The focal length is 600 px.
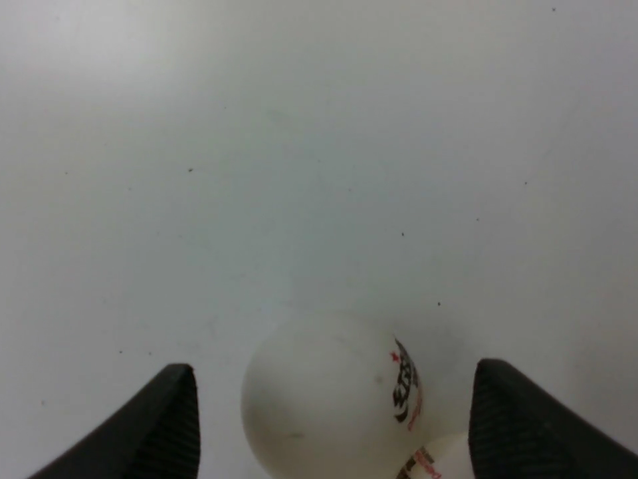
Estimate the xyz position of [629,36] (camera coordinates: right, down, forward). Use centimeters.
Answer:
(8.6, -5.6, 17.0)

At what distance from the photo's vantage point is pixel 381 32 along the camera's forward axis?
0.168m

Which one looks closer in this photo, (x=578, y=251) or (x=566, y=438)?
(x=566, y=438)

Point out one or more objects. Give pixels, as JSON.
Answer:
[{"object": "printed ball", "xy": [329, 399]}]

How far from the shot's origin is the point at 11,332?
0.508 ft

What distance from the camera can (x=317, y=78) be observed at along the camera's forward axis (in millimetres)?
166

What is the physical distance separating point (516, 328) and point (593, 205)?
0.040 metres

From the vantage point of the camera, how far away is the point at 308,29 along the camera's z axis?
167mm

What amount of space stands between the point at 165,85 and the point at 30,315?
0.070 m

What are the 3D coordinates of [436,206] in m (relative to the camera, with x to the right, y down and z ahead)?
(0.032, -0.009, 0.162)

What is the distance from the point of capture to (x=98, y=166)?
16.1 centimetres

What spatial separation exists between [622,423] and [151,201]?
13.6 cm

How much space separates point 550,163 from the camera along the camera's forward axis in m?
0.165

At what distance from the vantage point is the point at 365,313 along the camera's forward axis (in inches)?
6.23

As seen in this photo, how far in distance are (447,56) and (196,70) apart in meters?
0.069

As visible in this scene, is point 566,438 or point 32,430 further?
point 32,430

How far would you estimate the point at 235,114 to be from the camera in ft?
0.537
